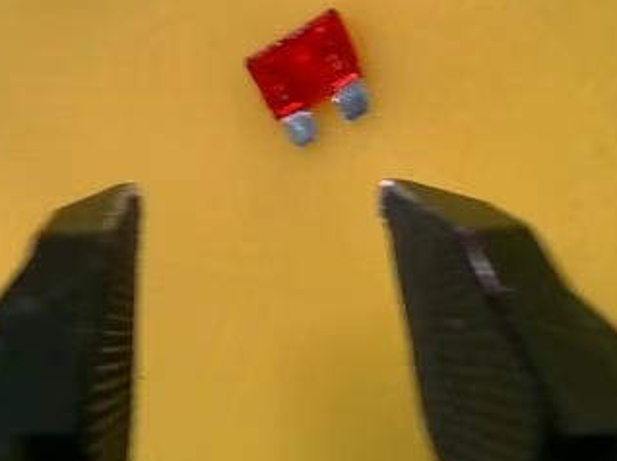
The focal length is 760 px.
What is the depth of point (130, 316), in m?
0.084
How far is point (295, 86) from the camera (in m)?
0.136
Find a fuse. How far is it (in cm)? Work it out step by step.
Position in the image: (305, 64)
Edges: (266, 105), (357, 57)
Size in the image = sqrt((357 - 266)**2 + (105 - 57)**2) = 103 px
Physical size ~ 1.8 cm
Distance = focal length * physical size / size in the image = 760 * 1.8 / 103 = 13.3 cm
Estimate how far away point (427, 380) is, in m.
0.086
